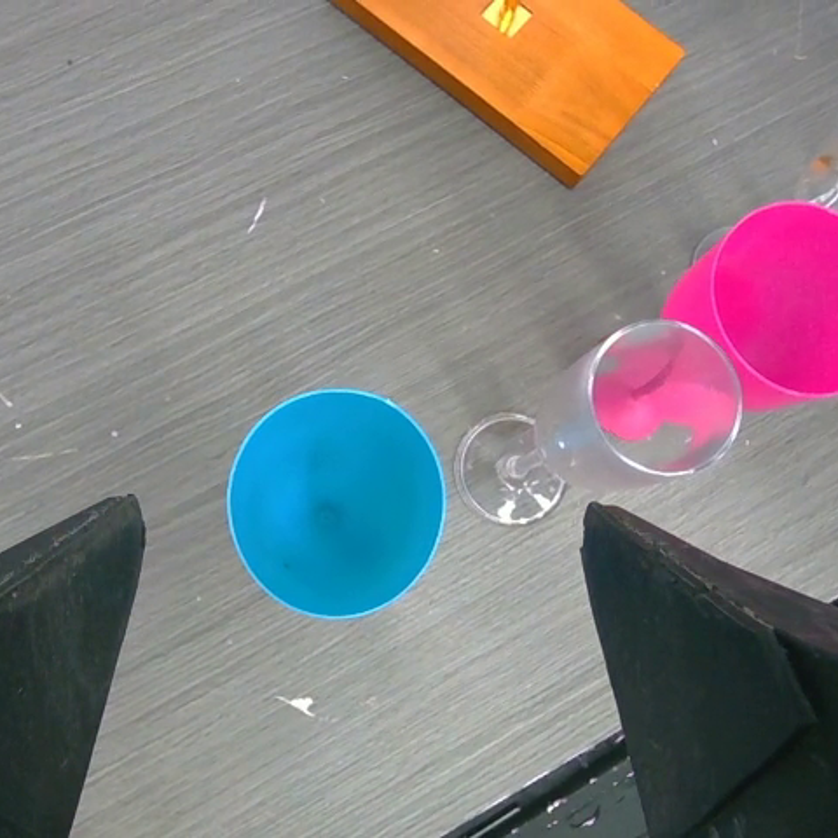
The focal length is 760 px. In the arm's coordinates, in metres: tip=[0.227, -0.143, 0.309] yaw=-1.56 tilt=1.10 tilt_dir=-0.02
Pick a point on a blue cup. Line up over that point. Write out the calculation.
Blue cup: at (325, 435)
Where the gripper would land: (332, 567)
Gap right in the picture ≈ -0.005 m
Gap up in the picture ≈ 0.054 m
Picture right, in the arm's axes = (cos(yaw), sin(yaw)) = (cos(-1.56), sin(-1.56)) = (0.011, -1.000)
Picture up, in the arm's axes = (-sin(yaw), cos(yaw)) = (1.000, 0.011)
Move = gap right × picture right + gap up × picture up = -0.005 × (0.011, -1.000) + 0.054 × (1.000, 0.011) = (0.054, 0.006) m
Target = tip + move = (0.227, -0.143) + (0.054, 0.006) = (0.281, -0.137) m
Distance to move = √(0.054² + 0.006²) = 0.054 m
Lined up before moving (within 0.02 m)? 0.054 ≥ 0.02, so no
